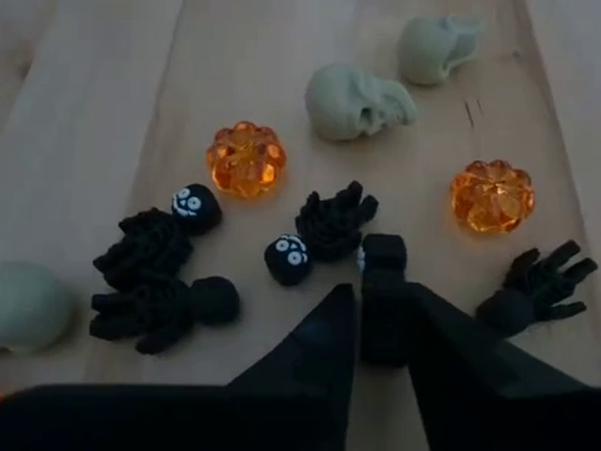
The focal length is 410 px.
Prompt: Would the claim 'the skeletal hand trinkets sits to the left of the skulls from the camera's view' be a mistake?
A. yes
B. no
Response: A

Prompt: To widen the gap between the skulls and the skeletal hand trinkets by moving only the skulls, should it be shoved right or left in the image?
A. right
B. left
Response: B

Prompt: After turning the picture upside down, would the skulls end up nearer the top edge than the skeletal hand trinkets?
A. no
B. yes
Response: A

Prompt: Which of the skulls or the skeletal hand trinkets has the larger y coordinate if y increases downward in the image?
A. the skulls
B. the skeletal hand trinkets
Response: B

